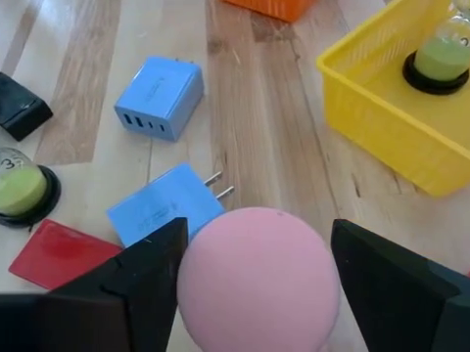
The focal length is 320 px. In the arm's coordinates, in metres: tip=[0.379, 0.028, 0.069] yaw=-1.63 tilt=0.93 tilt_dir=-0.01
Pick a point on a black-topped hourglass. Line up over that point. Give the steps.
Black-topped hourglass: at (440, 54)
Where the gripper would land: (261, 231)
Gap right in the picture ≈ 0.134 m
Gap up in the picture ≈ 0.150 m
Picture right, in the arm's axes = (cos(yaw), sin(yaw)) = (cos(-1.63), sin(-1.63)) = (-0.059, -0.998)
Picture up, in the arm's axes = (-sin(yaw), cos(yaw)) = (0.998, -0.059)
Move = gap right · picture right + gap up · picture up = 0.134 · (-0.059, -0.998) + 0.150 · (0.998, -0.059) = (0.142, -0.143) m
Goal = tip + move = (0.379, 0.028) + (0.142, -0.143) = (0.521, -0.115) m
Length of the move = √(0.142² + (-0.143)²) = 0.202 m
Lined up before moving (within 0.02 m)? 0.202 ≥ 0.02, so no
